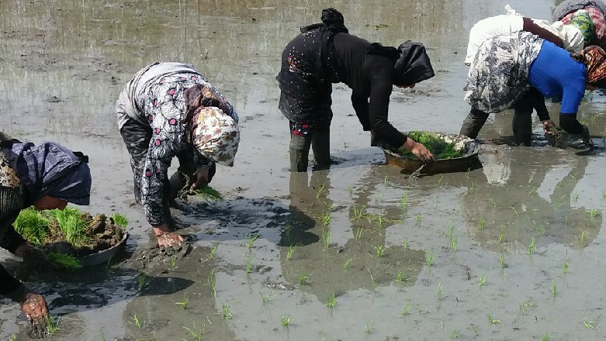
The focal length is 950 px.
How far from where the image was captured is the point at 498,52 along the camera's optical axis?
23.1 ft

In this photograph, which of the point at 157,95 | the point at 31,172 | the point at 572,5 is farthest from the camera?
the point at 572,5

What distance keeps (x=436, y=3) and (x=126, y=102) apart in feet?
30.5

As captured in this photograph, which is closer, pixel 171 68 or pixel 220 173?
pixel 171 68

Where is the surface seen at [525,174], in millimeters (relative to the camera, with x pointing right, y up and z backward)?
(1703, -33, -7163)

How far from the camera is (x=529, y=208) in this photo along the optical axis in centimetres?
649

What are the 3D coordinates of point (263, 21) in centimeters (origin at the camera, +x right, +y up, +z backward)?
(-50, 193, -1236)

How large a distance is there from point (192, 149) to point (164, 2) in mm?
8305

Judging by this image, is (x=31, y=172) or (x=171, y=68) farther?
(x=171, y=68)

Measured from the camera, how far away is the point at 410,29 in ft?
39.9

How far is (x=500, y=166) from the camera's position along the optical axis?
24.2 feet

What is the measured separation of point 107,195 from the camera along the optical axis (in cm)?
653

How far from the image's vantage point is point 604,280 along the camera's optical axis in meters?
5.29

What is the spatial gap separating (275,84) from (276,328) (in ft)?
15.4

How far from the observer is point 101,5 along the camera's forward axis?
13.2 meters

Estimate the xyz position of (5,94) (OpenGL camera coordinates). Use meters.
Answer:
(-2.63, 0.68, -8.75)

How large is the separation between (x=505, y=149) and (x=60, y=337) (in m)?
4.25

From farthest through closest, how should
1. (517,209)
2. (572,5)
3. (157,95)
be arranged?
1. (572,5)
2. (517,209)
3. (157,95)

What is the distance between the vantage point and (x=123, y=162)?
7.16m

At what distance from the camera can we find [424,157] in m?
6.74

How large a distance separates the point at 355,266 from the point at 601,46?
479 centimetres

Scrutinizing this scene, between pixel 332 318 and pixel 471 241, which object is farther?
pixel 471 241

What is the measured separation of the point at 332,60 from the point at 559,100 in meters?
1.92
